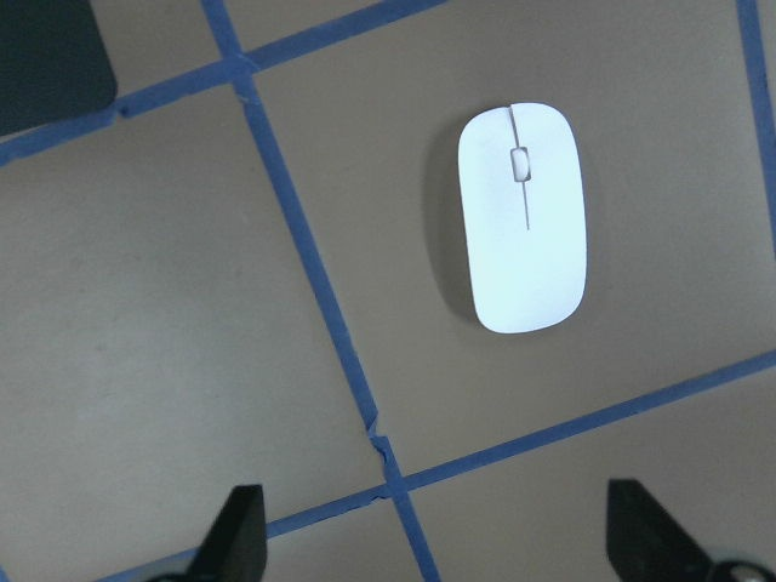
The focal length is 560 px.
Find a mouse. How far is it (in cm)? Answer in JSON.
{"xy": [518, 157], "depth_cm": 26.1}
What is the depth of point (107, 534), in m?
0.32
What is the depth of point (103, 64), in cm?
25.9
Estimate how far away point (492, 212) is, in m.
0.26
